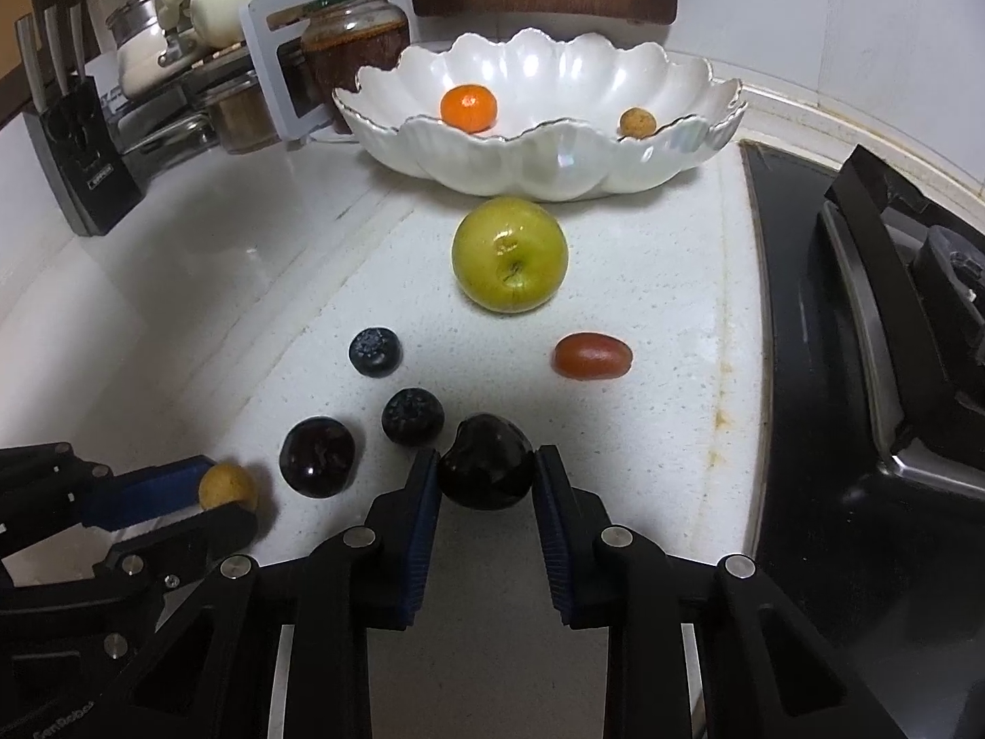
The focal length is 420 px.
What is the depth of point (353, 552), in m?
0.072
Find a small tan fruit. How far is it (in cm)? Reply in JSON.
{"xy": [225, 483], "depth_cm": 11.6}
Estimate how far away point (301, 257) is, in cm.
23.3
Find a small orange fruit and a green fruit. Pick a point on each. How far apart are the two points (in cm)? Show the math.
Small orange fruit: at (467, 109), depth ≈ 27.8 cm
Green fruit: at (508, 253), depth ≈ 15.6 cm
Offset in the image plane ≈ 14.3 cm
Depth offset = 27.8 - 15.6 = 12.2 cm
Total distance = √(offset in the image plane² + depth offset²) = √(14.3² + 12.2²) = 18.8 cm
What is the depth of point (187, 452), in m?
0.153
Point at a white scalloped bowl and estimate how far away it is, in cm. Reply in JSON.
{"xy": [553, 145], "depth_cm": 16.2}
